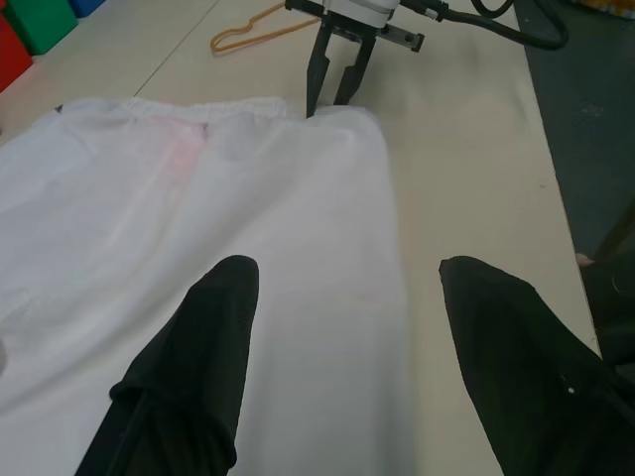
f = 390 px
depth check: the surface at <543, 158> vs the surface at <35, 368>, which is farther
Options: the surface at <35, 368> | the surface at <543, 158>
the surface at <543, 158>

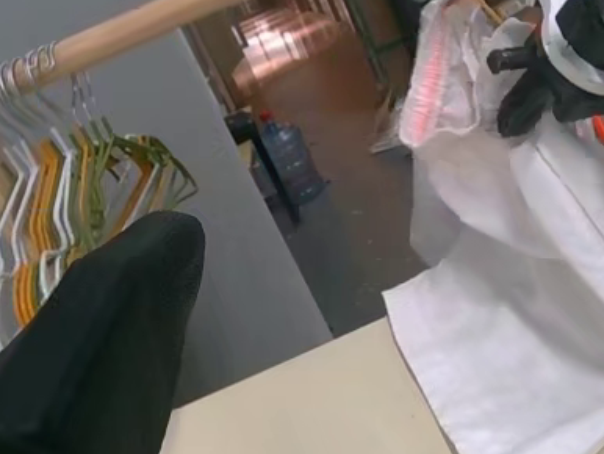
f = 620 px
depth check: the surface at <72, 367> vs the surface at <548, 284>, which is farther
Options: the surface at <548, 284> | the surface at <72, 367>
the surface at <548, 284>

